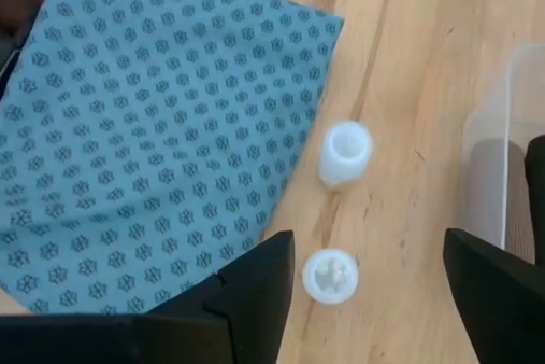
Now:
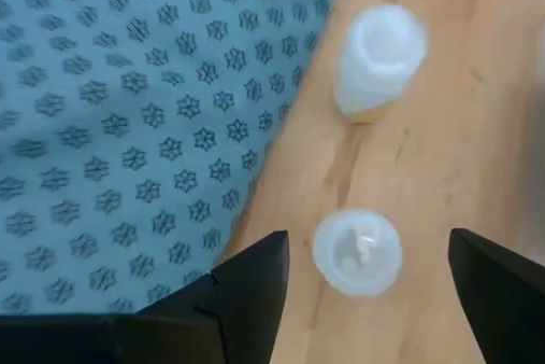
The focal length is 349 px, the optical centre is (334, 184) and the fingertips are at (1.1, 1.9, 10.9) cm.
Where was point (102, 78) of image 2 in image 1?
[171, 166]
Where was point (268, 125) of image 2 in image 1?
[274, 193]
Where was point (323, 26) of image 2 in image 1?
[311, 125]
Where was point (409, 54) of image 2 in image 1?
[364, 151]
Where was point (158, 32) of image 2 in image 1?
[204, 136]
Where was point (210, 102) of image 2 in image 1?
[236, 180]
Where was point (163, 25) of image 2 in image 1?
[208, 131]
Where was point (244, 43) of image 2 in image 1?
[259, 141]
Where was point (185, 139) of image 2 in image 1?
[219, 204]
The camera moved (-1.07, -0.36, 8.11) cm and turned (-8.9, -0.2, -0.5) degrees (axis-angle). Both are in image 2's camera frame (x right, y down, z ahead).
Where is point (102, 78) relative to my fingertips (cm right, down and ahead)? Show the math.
Match in image 1: (171, 166)
Lens distortion: small
With the camera's turn undone = (171, 166) rotated by (8.9, 0.2, 0.5) degrees = (170, 109)
Disparity in x = 170 − 102 = 68 px
Pixels from centre = 170 − 334 = -164 px
Depth = (focal length × move right − pixels from centre × move ahead) / disparity = (349 × (-1.07) − (-164) × 8.11) / 68 = (-373.43 − (-1330.04)) / 68 = 956.61 / 68 = 14.1 cm
Right of the camera = (x − centre x) × depth / focal length = (102 − 334) × 14.1 / 349 = -9.4 cm
Down from the camera = (y − centre y) × depth / focal length = (78 − 184) × 14.1 / 349 = -4.3 cm
From the fingertips = (right, down, depth) − fingertips = (-9.4, -4.3, 14.1) − (1.1, 1.9, 10.9) = (-10.5, -6.2, 3.2) cm
Between the fingers? no
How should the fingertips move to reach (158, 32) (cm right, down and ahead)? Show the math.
Match in image 1: (204, 136)
Lens distortion: small
With the camera's turn undone = (204, 136) rotated by (8.9, 0.2, 0.5) degrees = (202, 78)
Disparity in y = 78 − 32 = 46 px
Pixels from centre = 78 − 184 = -106 px
Depth = (focal length × move down − pixels from centre × move ahead) / disparity = (349 × (-0.36) − (-106) × 8.11) / 46 = (-125.64 − (-859.66)) / 46 = 734.02 / 46 = 16.0 cm
Right of the camera = (x − centre x) × depth / focal length = (158 − 334) × 16.0 / 349 = -8.1 cm
Down from the camera = (y − centre y) × depth / focal length = (32 − 184) × 16.0 / 349 = -7.0 cm
From the fingertips = (right, down, depth) − fingertips = (-8.1, -7.0, 16.0) − (1.1, 1.9, 10.9) = (-9.2, -8.9, 5.1) cm
Between the fingers? no
